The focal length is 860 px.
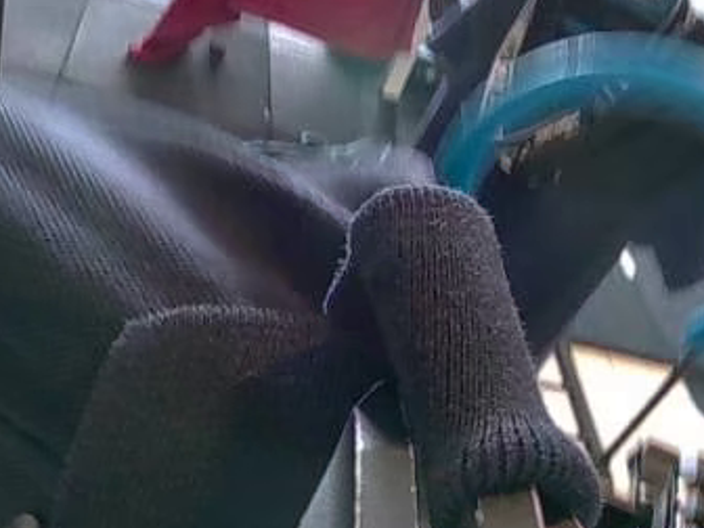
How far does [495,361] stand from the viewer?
0.271 feet

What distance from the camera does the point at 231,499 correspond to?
0.10 m

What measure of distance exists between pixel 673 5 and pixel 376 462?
34.36 inches

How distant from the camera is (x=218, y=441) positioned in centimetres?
10.1

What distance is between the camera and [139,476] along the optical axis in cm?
9.8

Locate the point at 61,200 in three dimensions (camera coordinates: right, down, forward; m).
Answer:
(-0.040, -0.009, 0.119)

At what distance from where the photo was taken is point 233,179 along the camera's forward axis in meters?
0.13

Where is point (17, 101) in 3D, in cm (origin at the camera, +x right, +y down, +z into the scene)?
(-5.2, -2.5, 13.3)

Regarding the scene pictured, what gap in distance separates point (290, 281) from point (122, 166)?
0.101 feet

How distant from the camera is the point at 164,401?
100 mm

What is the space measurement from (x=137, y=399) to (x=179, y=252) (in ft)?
0.08

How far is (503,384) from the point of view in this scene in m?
0.08

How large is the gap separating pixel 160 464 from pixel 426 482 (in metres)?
0.04

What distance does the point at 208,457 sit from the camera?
100mm

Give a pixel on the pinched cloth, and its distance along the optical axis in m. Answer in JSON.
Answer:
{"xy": [449, 336], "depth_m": 0.085}
